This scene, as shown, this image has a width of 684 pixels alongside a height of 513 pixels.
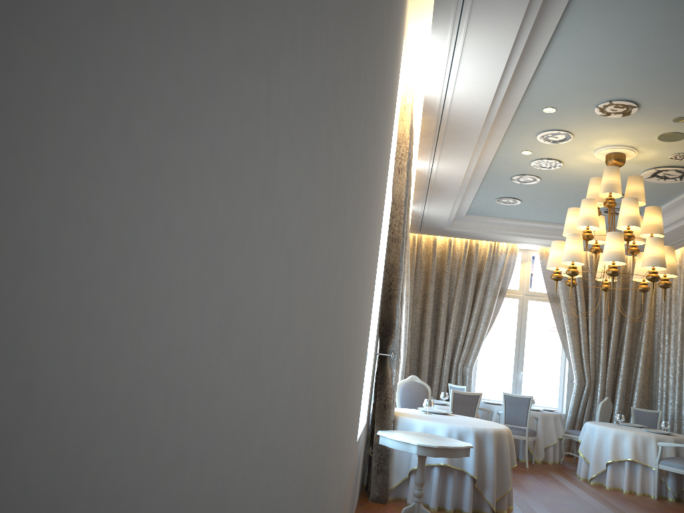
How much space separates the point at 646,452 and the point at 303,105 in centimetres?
881

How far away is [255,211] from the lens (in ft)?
2.75

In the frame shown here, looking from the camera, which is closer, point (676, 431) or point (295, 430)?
point (295, 430)

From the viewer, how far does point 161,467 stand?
23.3 inches

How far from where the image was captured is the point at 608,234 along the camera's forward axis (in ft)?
22.0

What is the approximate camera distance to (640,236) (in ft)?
24.3

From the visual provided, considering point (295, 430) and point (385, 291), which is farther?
point (385, 291)

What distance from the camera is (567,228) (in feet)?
24.6

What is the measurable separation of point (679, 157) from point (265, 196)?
7.89 meters

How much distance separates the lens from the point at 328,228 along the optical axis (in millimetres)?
1604

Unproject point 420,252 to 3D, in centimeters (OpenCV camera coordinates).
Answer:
(166, -9, 1255)

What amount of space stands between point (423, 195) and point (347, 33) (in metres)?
8.09

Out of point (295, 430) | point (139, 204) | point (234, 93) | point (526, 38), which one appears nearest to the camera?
point (139, 204)

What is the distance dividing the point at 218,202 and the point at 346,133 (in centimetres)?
115

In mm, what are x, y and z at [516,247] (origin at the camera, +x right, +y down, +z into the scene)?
(3639, -188, 12340)

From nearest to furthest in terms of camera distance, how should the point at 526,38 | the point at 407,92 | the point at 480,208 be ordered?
the point at 526,38
the point at 407,92
the point at 480,208

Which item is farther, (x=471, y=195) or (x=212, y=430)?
(x=471, y=195)

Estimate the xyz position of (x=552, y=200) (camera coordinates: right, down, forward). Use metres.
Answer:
(3.49, -0.94, 9.82)

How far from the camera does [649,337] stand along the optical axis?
11.7 metres

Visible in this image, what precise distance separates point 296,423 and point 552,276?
21.6 ft

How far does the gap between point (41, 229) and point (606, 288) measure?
822 cm

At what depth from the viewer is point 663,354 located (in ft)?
36.8

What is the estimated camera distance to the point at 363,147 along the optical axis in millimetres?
2350
